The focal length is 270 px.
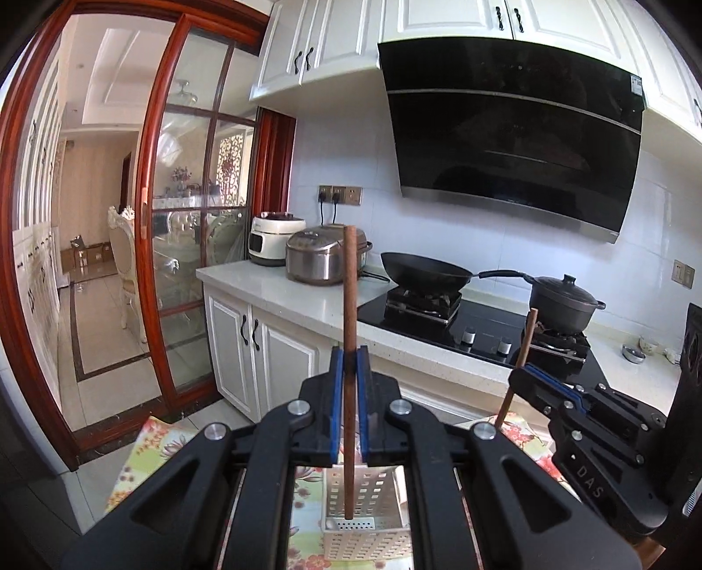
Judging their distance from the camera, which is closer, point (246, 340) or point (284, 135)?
point (246, 340)

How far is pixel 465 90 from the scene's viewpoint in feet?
2.069

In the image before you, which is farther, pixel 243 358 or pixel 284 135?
pixel 284 135

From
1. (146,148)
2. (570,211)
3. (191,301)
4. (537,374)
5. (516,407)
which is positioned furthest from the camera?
(191,301)

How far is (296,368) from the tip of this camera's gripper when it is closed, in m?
0.795

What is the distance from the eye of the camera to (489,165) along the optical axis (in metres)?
0.766

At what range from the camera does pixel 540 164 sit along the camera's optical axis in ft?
2.137

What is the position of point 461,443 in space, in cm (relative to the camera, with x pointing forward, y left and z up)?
(6.6, -3.3, -4.6)

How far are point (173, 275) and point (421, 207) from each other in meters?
1.217

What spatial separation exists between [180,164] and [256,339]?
90.9 centimetres

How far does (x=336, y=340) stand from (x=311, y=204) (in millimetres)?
935

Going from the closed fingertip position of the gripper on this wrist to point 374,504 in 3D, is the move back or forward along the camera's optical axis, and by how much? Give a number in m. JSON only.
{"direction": "forward", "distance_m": 0.117}

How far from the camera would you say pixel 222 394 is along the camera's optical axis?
4.205 feet

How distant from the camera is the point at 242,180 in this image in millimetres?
1366

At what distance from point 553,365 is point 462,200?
0.734m

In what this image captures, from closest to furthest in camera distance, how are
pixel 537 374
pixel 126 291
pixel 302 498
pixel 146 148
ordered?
1. pixel 537 374
2. pixel 302 498
3. pixel 146 148
4. pixel 126 291

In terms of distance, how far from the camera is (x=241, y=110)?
3.814ft

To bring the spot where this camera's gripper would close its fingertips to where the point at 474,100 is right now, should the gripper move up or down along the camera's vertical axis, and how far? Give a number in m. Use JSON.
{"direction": "up", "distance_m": 0.628}

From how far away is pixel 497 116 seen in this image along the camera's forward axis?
633 millimetres

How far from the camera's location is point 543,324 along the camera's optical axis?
2.062 feet

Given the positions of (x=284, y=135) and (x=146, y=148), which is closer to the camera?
(x=146, y=148)

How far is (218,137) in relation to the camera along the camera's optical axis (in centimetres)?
113.0

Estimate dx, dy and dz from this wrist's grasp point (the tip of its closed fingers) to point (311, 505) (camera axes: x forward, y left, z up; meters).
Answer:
(0.172, 0.056, -0.285)

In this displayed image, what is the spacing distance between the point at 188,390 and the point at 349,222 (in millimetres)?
1294

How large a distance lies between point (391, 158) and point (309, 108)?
52.3 cm

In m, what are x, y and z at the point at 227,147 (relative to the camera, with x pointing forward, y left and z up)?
(1.199, 0.658, 0.756)

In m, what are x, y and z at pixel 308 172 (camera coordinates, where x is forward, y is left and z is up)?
(1.391, 0.231, 0.640)
